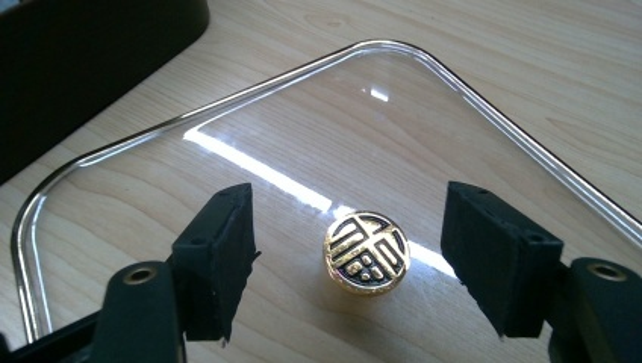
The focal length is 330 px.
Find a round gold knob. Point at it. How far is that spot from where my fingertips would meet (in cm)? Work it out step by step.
Where the fingertips would meet: pixel (346, 200), depth: about 11.2 cm
Round gold knob: pixel (367, 251), depth: about 12.6 cm
Forward = object depth - fingertip depth = 12.6 - 11.2 = 1.4 cm
Right of the fingertips: about 0.9 cm
Down from the fingertips: about 2.0 cm
Total distance = sqrt(forward^2 + right^2 + down^2) = sqrt(1.4^2 + 0.9^2 + 2.0^2) = 2.6 cm
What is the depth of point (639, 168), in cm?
18.5
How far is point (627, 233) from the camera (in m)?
0.164
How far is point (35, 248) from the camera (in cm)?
14.8
